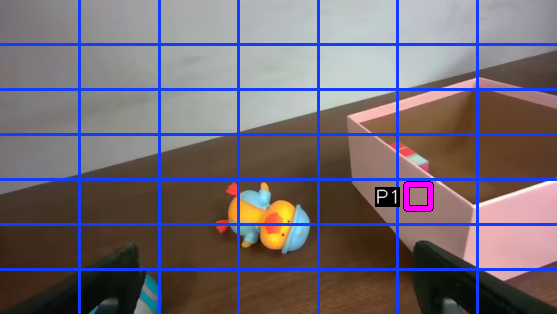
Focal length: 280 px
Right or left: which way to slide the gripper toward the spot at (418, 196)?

Right, I think.

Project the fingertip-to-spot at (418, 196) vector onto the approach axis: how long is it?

13.2 cm in the pointing direction.

